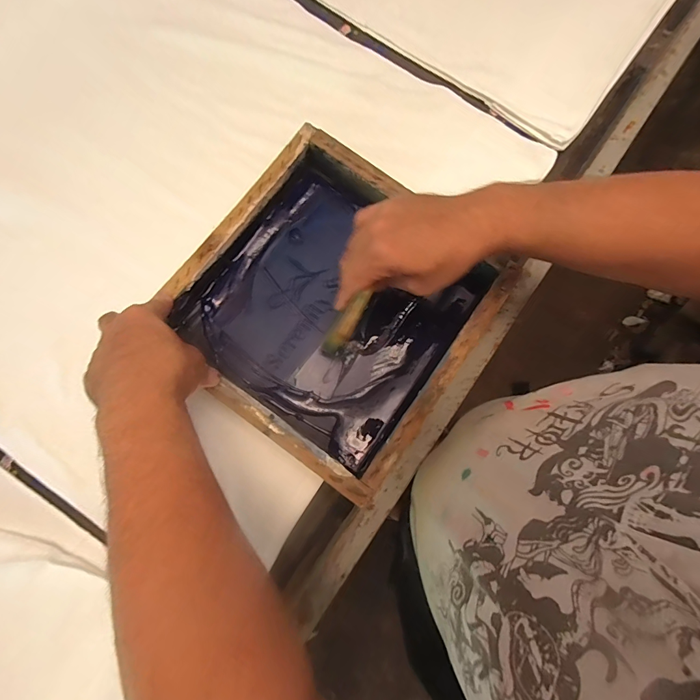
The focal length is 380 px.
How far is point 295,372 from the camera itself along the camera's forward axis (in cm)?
46.1

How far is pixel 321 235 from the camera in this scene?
49.8cm

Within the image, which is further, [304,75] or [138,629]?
[304,75]

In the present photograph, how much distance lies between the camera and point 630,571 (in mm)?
196

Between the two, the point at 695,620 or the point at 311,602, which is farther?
the point at 311,602

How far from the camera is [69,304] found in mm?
468

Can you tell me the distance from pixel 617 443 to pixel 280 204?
0.446m

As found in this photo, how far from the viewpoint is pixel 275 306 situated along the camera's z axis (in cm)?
47.6

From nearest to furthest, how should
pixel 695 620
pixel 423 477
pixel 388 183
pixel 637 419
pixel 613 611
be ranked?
1. pixel 695 620
2. pixel 613 611
3. pixel 637 419
4. pixel 423 477
5. pixel 388 183

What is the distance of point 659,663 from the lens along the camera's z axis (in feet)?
0.543

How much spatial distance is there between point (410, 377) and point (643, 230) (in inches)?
10.35

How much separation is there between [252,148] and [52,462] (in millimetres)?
465

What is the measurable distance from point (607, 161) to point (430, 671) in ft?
2.336

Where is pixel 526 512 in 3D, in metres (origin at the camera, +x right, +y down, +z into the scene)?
(0.128, 0.118, 0.274)

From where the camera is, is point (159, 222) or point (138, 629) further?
point (159, 222)

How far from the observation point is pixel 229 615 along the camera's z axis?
0.207m

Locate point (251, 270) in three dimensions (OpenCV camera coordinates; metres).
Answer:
(-0.126, -0.102, 0.484)

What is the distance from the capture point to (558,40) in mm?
565

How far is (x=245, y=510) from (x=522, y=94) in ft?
2.209

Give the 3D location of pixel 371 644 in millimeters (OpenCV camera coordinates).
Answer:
(78, 1047, 1341)

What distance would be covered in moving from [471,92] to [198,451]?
600 mm

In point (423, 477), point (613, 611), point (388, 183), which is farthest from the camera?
point (388, 183)

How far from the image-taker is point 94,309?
1.538ft
